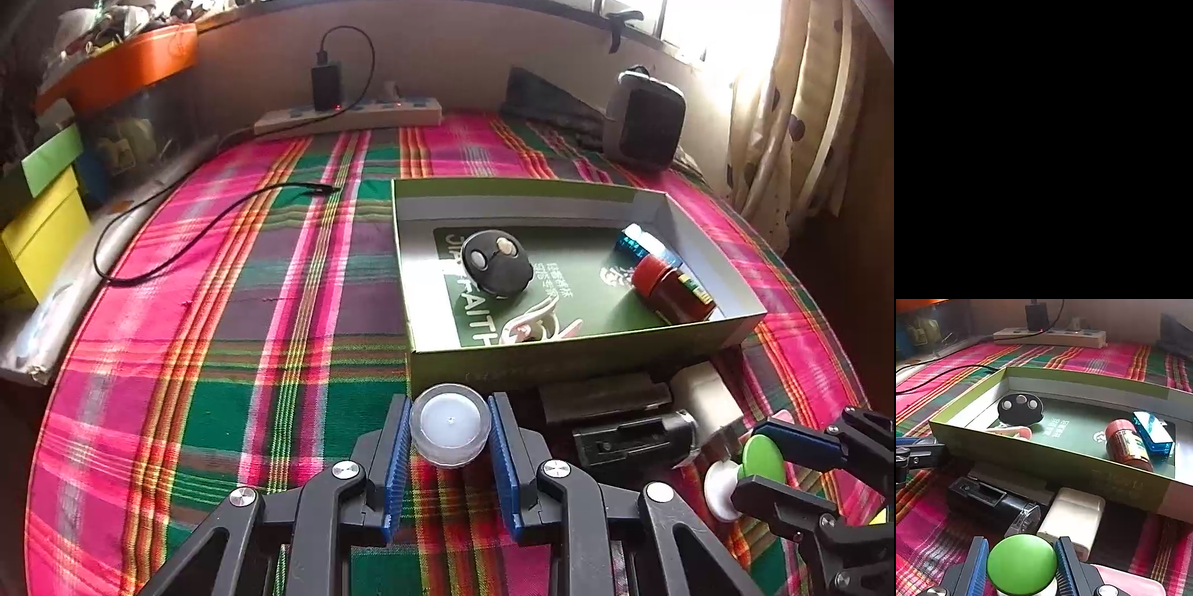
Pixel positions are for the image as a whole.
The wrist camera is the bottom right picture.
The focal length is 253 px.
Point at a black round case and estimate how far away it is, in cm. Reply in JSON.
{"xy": [1020, 409], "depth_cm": 24.7}
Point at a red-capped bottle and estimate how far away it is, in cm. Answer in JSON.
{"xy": [1127, 444], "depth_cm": 16.8}
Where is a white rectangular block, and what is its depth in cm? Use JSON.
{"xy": [1071, 520], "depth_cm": 14.8}
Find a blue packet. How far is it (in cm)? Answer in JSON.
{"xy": [1152, 432], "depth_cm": 20.0}
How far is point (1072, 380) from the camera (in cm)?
27.4
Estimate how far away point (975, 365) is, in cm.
41.5
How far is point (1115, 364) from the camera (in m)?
0.358
